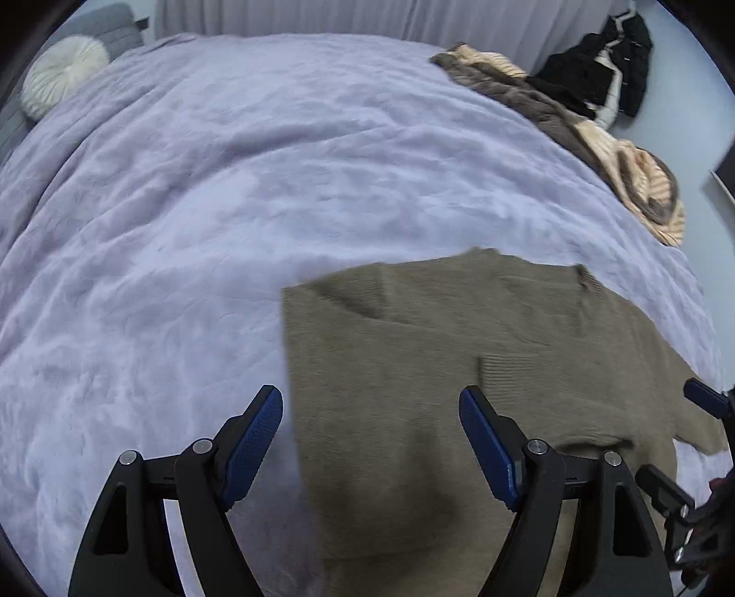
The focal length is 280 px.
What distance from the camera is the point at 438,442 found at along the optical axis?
0.175 metres

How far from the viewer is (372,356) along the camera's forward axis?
0.657 ft

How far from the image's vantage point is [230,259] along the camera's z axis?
219 millimetres

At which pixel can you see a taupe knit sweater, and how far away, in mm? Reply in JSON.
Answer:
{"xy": [436, 367], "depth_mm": 202}

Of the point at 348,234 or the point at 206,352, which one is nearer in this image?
the point at 206,352

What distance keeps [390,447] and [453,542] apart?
0.289 feet

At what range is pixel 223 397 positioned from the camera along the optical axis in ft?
0.576

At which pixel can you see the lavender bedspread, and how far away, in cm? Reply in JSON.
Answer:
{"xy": [229, 183], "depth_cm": 27.1}

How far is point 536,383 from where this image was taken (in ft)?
0.685

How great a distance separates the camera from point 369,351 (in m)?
0.202

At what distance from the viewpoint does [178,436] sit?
15.5cm

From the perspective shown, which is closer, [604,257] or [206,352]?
[206,352]

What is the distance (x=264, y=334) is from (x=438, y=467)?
0.155 m

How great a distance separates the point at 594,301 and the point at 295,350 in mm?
327

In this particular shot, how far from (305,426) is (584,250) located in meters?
0.374

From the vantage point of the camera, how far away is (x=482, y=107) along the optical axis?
443 mm

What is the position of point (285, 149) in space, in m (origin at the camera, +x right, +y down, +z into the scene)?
(-0.099, -0.194, 0.289)

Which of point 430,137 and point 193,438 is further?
point 430,137

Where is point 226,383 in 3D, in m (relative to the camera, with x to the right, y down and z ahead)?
(-0.101, 0.050, 0.180)

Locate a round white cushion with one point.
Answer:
(60, 78)
